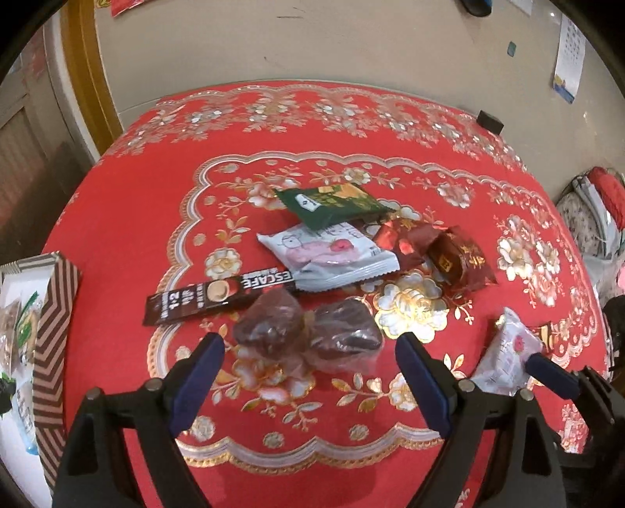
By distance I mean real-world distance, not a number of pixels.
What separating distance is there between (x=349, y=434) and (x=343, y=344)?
0.217 ft

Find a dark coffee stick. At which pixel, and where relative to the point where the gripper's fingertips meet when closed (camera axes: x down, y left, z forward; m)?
[219, 295], offset (-0.018, 0.055, 0.010)

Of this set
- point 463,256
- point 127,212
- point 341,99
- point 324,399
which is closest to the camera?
point 324,399

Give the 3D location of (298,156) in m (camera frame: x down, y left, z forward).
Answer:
(-0.118, 0.011, 0.234)

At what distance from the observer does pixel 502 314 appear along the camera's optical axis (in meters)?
0.157

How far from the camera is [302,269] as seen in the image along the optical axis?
130mm

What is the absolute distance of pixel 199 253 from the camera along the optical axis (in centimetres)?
16.8

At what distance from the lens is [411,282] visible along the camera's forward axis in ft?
0.549

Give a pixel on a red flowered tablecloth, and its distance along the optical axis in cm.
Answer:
(129, 219), 18.2 cm

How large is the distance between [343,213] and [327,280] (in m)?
0.052

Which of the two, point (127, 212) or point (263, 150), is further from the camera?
point (263, 150)

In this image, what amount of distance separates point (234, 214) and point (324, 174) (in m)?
0.096

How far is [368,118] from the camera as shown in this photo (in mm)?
300

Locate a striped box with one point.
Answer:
(51, 352)

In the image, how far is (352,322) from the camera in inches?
4.32

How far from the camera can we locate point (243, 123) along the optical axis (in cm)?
27.2

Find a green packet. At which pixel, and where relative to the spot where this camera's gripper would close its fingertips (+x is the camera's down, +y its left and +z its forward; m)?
(332, 203), offset (-0.080, -0.017, 0.032)

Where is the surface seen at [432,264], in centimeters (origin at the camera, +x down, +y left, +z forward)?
(-0.3, -10.1, 17.7)

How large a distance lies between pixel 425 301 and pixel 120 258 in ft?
0.824

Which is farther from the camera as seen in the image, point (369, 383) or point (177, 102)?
point (177, 102)

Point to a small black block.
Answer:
(490, 121)

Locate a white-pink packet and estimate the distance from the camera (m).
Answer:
[332, 254], 0.135 m

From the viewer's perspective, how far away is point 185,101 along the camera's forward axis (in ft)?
1.090
